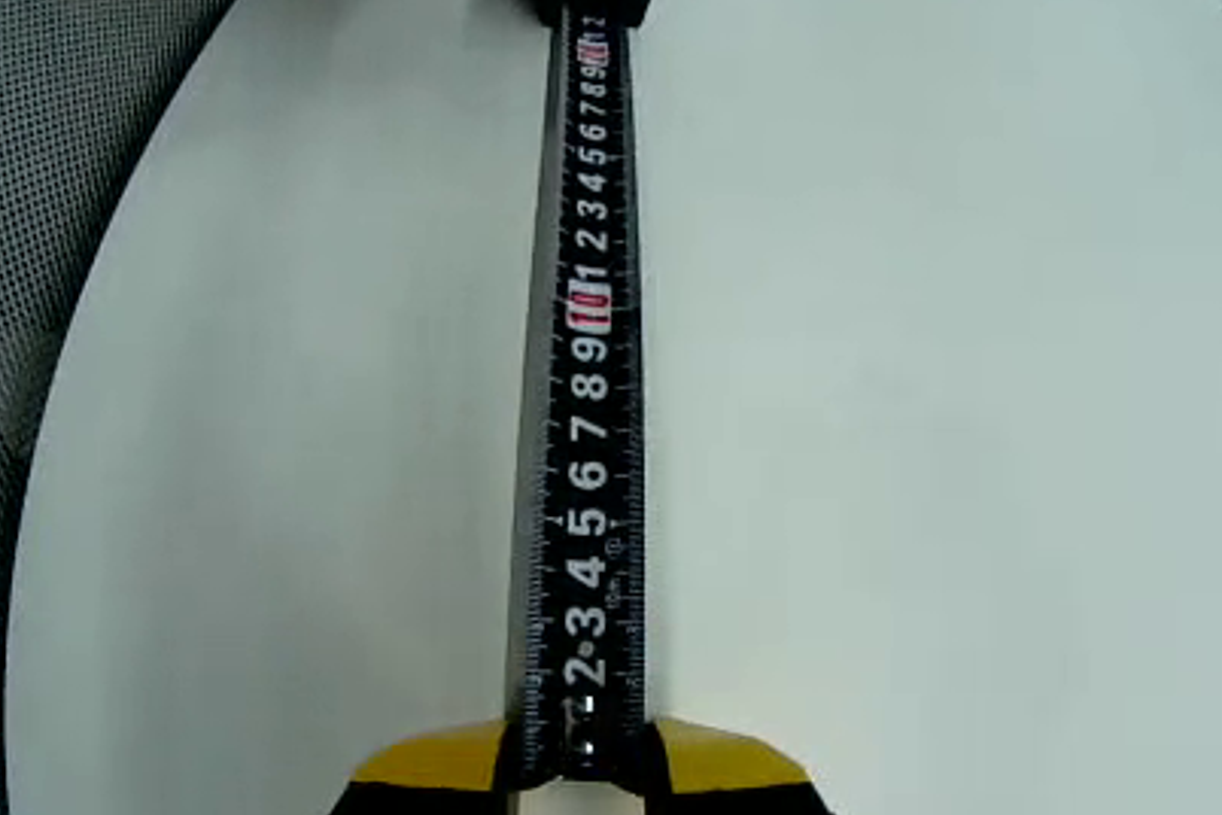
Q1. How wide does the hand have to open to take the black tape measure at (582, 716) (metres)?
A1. about 0.023 m

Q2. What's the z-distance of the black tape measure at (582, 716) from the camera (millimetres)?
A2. about 107 mm

